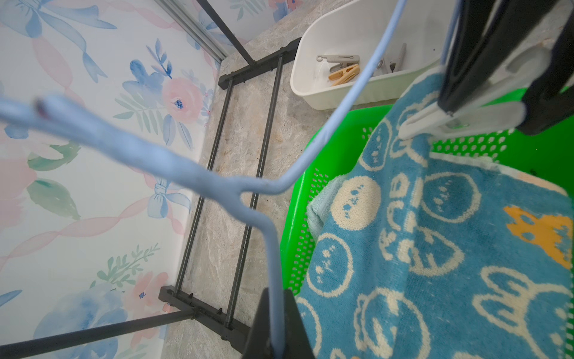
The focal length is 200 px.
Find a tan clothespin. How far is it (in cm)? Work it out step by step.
Position in the image: (343, 75)
Endpoints: (333, 80), (359, 69)
Span in pixels = sqrt((359 - 333)**2 + (80 - 69)**2) = 28 px
Real span ~ 5.2 cm
Depth = focal length * real span / span in pixels = 200 * 5.2 / 28 = 37.1 cm
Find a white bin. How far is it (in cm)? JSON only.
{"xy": [347, 31], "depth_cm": 38.3}
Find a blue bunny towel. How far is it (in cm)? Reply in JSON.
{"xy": [439, 272], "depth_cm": 15.0}
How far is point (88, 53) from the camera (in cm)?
45.0
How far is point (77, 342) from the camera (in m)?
0.265
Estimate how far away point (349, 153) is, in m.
0.279
